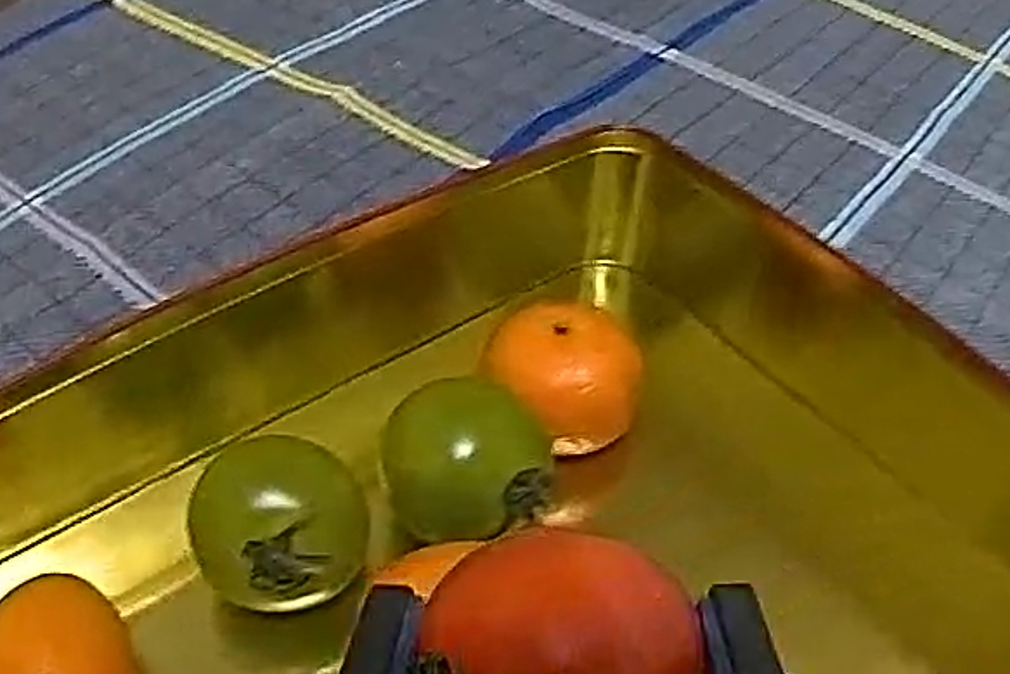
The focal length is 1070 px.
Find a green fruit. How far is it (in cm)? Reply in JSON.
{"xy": [272, 515], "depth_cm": 20.4}
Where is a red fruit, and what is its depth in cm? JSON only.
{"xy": [570, 648], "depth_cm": 10.7}
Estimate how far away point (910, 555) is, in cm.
24.4
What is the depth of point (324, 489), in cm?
21.0
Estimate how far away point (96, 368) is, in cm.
21.0
